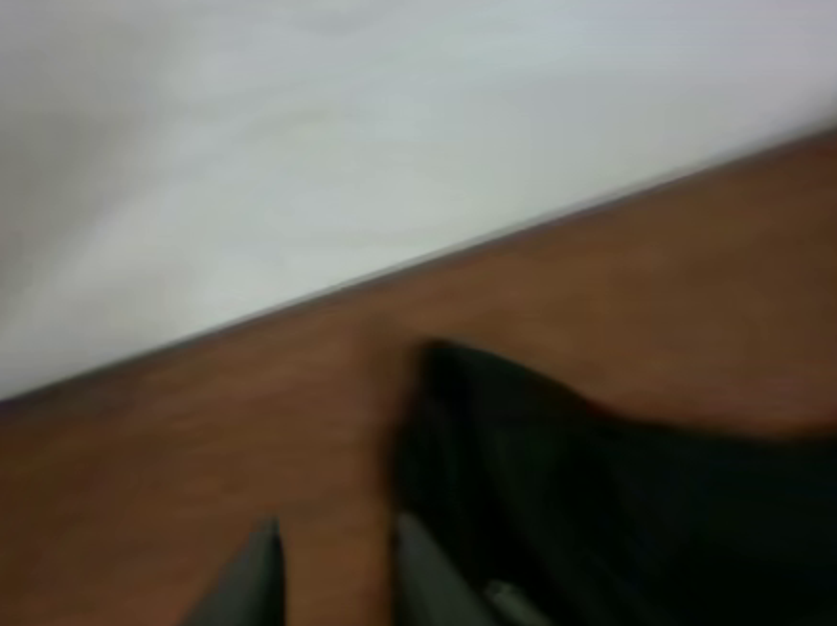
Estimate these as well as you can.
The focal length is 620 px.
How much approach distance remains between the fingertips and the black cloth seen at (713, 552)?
The approach-axis offset between the TCP and the black cloth is 66 millimeters.
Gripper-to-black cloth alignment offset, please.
In the wrist camera view, aligning the jaws with the black cloth takes a move of 112 millimeters right and 71 millimeters down.
